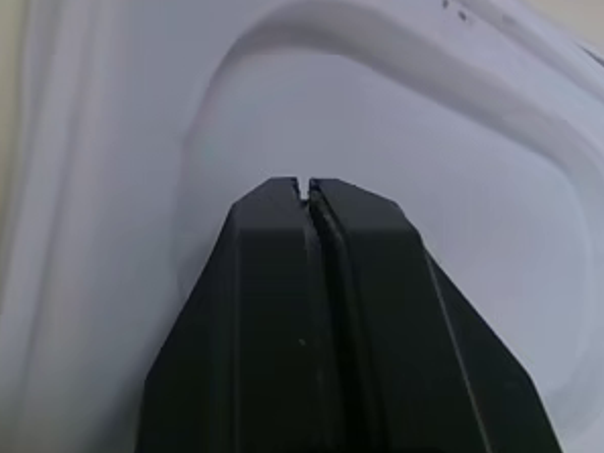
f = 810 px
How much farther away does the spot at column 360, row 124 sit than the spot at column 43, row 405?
4.1 cm.
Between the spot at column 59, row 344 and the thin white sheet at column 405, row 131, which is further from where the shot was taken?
The thin white sheet at column 405, row 131.
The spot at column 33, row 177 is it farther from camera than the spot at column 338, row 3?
No.
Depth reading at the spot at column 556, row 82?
15.4 cm.
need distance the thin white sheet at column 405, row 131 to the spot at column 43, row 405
7.2 cm.
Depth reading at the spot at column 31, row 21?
8.7 cm.
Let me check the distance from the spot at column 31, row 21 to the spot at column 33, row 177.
1.9 cm.
